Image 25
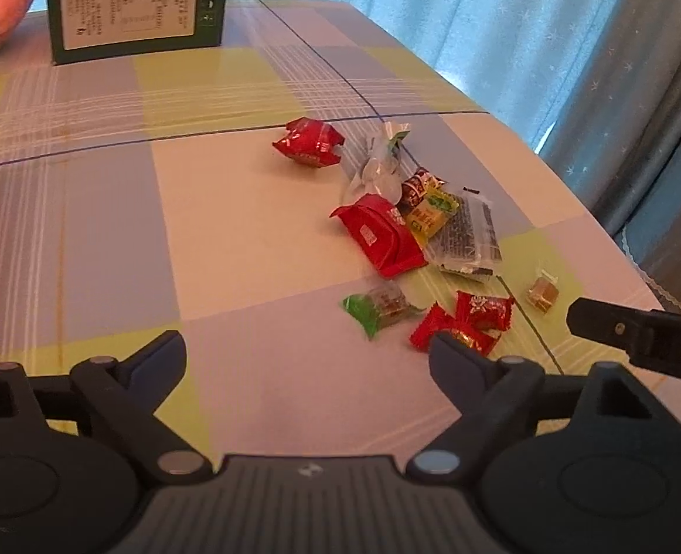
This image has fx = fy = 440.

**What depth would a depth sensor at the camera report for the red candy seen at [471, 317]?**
26.5 centimetres

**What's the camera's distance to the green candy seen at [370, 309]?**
25.8 centimetres

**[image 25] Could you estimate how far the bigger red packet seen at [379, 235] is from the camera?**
28.7 centimetres

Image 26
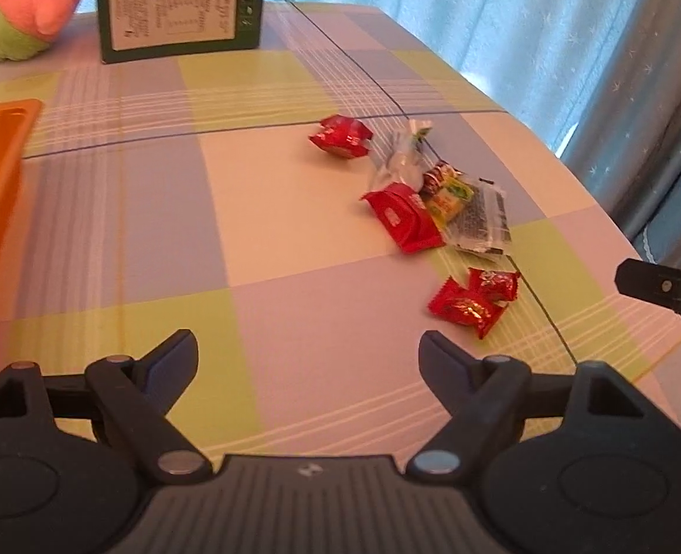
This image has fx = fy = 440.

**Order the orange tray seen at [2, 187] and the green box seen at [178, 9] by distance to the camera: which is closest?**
the orange tray

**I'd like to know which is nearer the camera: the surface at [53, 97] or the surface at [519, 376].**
the surface at [519, 376]

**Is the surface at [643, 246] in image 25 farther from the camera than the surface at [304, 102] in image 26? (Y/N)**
Y

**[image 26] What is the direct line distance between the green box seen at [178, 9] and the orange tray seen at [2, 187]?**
33.7 centimetres

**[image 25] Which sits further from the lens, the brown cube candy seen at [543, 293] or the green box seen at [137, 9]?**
the green box

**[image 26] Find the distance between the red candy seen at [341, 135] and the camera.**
35.8 centimetres

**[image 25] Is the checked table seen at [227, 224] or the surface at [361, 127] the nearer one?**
the checked table seen at [227, 224]

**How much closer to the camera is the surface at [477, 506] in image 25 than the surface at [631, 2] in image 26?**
64.6 centimetres

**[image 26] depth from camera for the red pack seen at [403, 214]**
32.2 centimetres

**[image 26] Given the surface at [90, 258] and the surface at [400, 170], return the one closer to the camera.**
the surface at [90, 258]

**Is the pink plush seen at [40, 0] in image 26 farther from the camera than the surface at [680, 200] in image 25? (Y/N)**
N

